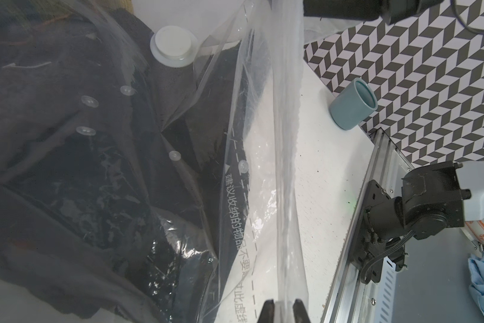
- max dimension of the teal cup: 103mm.
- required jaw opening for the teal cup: 73mm.
